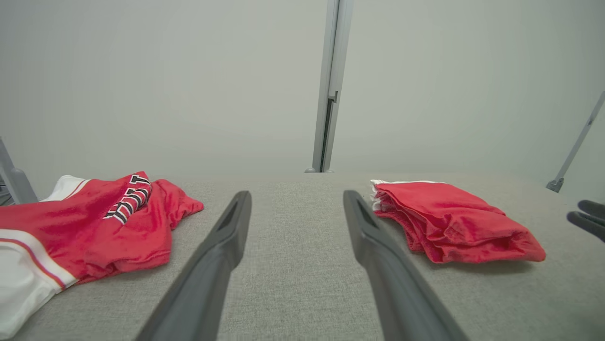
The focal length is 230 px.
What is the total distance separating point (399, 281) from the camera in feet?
0.206

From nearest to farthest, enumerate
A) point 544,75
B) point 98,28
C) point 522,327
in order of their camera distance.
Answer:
1. point 522,327
2. point 98,28
3. point 544,75

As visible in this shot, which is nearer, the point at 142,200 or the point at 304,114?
the point at 142,200

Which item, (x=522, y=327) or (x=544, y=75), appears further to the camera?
(x=544, y=75)

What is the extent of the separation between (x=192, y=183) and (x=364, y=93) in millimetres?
573

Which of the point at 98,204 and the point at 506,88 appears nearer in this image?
the point at 98,204

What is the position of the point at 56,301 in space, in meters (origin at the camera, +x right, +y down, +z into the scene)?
(-0.227, 0.111, 0.199)

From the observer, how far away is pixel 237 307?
21.0 cm

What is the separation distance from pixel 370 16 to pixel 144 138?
75.2cm

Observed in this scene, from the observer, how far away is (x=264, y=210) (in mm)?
344

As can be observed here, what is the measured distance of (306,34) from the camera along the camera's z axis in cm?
64.1

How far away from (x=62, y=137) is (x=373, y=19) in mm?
975

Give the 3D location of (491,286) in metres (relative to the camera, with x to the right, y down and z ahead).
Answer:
(0.207, 0.115, 0.244)

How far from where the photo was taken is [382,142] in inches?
31.77

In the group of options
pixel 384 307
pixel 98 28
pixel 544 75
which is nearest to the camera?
pixel 384 307

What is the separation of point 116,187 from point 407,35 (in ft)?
2.583

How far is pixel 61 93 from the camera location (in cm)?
61.1

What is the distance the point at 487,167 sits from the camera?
0.898 m

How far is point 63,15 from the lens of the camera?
53.4 cm

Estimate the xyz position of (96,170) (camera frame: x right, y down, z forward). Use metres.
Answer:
(-0.663, -0.036, 0.723)

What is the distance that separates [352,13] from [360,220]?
0.724 m

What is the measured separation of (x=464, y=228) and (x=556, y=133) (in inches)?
41.62

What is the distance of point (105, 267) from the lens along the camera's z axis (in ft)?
0.677
